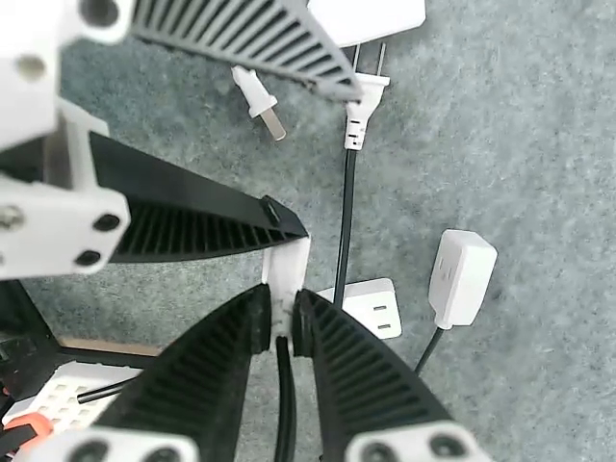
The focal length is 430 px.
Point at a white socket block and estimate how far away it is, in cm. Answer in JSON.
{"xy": [462, 273], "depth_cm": 23.3}
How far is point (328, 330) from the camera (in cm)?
10.5
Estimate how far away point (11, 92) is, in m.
0.06
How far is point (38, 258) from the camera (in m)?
0.08
